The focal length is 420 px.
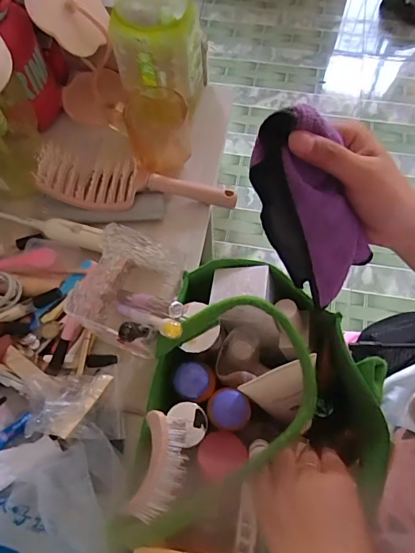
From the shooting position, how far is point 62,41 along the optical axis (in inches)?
19.21

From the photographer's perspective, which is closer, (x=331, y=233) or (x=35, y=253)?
(x=331, y=233)

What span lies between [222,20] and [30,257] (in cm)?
148.4

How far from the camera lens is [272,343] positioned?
1.599 feet

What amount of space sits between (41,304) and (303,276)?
0.950 ft

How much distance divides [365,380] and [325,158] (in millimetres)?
208

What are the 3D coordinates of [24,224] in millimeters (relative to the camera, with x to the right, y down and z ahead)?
(-223, -64, 518)

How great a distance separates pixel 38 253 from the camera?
1.590 ft

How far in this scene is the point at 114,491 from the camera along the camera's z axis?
380mm

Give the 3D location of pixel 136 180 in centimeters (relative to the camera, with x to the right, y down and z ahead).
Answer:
(-8.6, -11.7, 51.6)

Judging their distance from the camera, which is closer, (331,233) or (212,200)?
(331,233)

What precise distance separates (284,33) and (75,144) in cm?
133.5

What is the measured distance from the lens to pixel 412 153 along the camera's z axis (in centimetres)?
132.6

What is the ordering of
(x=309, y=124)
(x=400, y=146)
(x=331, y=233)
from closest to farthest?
1. (x=309, y=124)
2. (x=331, y=233)
3. (x=400, y=146)

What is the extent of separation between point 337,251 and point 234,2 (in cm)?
176.2

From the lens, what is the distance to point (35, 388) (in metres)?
0.404

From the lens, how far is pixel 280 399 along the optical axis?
15.98 inches

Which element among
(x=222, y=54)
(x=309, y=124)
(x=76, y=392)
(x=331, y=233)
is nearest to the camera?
(x=309, y=124)

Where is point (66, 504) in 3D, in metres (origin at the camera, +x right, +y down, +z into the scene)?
(-0.115, 0.186, 0.346)

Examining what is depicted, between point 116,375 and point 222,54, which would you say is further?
point 222,54

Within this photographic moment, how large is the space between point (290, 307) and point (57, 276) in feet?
0.856

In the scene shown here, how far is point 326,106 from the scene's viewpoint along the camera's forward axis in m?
1.426

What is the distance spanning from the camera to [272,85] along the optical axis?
57.38 inches
